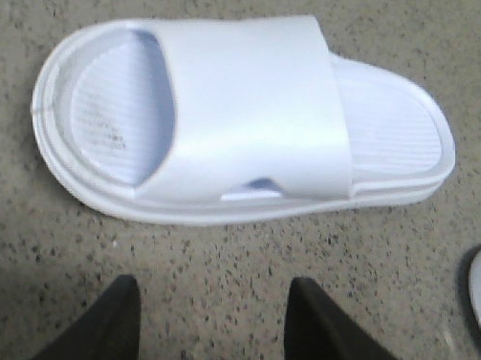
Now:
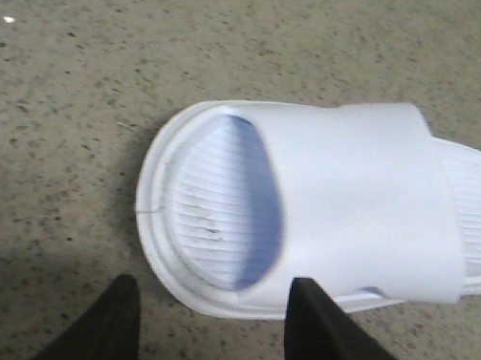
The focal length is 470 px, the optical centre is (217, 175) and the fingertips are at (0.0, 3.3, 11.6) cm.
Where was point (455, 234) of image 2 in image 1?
[343, 128]
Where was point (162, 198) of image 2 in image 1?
[54, 96]
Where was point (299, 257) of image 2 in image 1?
[190, 148]
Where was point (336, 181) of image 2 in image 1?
[229, 82]
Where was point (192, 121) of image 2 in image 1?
[93, 32]
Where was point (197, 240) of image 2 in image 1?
[97, 143]
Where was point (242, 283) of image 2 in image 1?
[141, 180]
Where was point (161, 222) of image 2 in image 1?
[53, 119]
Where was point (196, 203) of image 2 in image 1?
[97, 111]
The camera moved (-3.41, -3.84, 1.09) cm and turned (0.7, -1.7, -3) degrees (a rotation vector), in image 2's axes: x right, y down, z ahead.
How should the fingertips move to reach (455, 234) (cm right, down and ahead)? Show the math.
Same point in image 1: (343, 128)
Lens distortion: small
Without the rotation = (343, 128) rotated by (-0.7, 1.7, 3) degrees = (360, 140)
Parallax in x = 360 - 455 = -95 px
Pixels from centre = 360 - 217 = 143 px
Depth = (focal length × move right - pixels from centre × move ahead) / parallax = (470 × (-3.41) - 143 × 1.09) / (-95) = (-1602.7 - 155.87) / (-95) = -1758.57 / (-95) = 18.5 cm
Right of the camera = (x - centre x) × depth / focal length = (455 - 217) × 18.5 / 470 = 9.4 cm
Down from the camera = (y - centre y) × depth / focal length = (234 - 175) × 18.5 / 470 = 2.3 cm
Offset = (right, down, depth) - fingertips = (9.4, 2.3, 18.5) - (0.0, 3.3, 11.6) = (9.4, -1.0, 6.9) cm
Between the fingers? no
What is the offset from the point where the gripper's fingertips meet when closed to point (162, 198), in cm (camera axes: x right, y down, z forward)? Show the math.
Same point in image 1: (54, 96)
Lens distortion: small
Without the rotation = (54, 96) rotated by (-0.7, 1.7, 3) degrees = (74, 95)
Parallax in y = 95 - 198 = -103 px
Pixels from centre = 95 - 175 = -80 px
Depth = (focal length × move down - pixels from centre × move ahead) / parallax = (470 × (-3.84) - (-80) × 1.09) / (-103) = (-1804.8 - (-87.2)) / (-103) = -1717.6 / (-103) = 16.7 cm
Right of the camera = (x - centre x) × depth / focal length = (162 - 217) × 16.7 / 470 = -2.0 cm
Down from the camera = (y - centre y) × depth / focal length = (198 - 175) × 16.7 / 470 = 0.8 cm
Offset = (right, down, depth) - fingertips = (-2.0, 0.8, 16.7) - (0.0, 3.3, 11.6) = (-2.0, -2.5, 5.1) cm
Between the fingers? no
